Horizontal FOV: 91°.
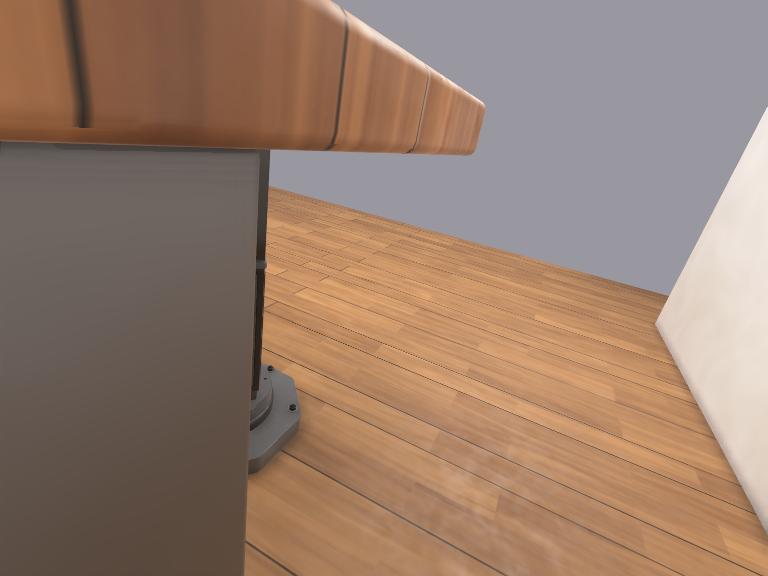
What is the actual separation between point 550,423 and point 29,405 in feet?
4.16

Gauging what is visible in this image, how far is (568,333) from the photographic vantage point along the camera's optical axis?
69.91 inches

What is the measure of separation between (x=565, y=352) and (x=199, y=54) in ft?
5.73

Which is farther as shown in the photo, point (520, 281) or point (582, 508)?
point (520, 281)

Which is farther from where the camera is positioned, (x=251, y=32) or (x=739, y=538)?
(x=739, y=538)

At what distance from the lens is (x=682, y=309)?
180.1cm

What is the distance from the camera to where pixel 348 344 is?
136.9 cm

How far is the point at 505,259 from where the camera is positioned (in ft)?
9.06

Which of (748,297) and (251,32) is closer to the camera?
(251,32)

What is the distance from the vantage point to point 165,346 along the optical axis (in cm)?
16.1

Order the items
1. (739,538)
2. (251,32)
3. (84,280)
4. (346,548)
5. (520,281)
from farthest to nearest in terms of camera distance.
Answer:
(520,281)
(739,538)
(346,548)
(84,280)
(251,32)

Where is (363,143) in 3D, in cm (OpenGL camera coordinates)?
(-0.9, 6.5, -17.0)

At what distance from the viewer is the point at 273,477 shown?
830mm

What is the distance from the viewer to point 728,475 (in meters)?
1.08

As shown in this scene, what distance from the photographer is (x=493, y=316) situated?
1.81 meters

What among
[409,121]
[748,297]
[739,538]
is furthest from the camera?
[748,297]

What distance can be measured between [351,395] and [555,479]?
1.909 ft

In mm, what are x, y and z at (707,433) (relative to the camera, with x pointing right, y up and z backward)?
(1070, -481, -1246)

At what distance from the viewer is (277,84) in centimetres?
11.1

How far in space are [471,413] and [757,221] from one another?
133.9 centimetres

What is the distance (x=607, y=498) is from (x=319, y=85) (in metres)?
1.15

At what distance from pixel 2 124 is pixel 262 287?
28.60 inches

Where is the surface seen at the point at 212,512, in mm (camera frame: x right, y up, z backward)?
(-106, -139, -233)
